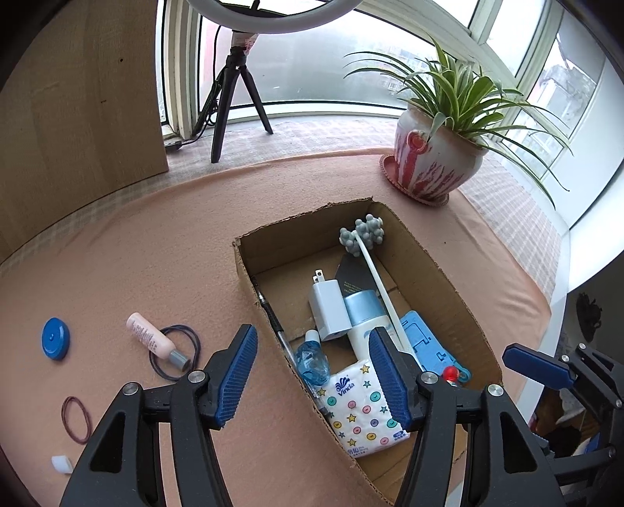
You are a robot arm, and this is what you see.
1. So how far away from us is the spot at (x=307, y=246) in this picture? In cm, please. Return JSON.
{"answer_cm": 25.3}
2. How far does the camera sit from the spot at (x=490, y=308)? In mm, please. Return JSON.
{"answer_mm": 288}
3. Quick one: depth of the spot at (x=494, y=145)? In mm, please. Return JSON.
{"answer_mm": 1004}
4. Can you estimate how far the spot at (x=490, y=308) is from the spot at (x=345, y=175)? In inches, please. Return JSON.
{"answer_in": 12.4}
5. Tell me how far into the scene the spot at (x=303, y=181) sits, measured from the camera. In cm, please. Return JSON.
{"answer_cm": 34.3}
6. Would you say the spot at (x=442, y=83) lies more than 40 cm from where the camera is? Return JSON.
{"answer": false}
